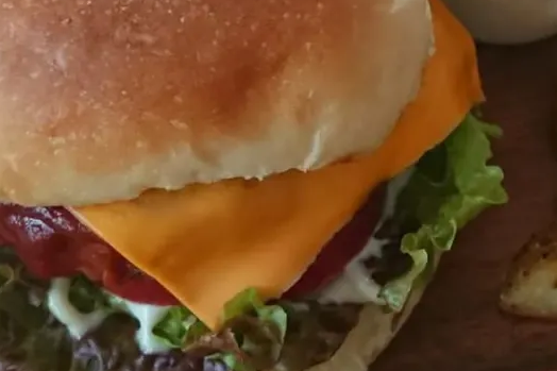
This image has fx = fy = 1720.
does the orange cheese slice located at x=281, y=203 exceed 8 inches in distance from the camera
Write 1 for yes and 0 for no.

1

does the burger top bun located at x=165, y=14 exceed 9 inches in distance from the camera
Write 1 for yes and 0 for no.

1

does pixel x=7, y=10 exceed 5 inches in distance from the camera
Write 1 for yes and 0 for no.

1

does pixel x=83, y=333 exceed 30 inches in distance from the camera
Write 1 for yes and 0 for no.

0

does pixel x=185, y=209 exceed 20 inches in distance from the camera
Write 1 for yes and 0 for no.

0

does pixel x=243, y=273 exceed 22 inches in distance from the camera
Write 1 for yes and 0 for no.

0

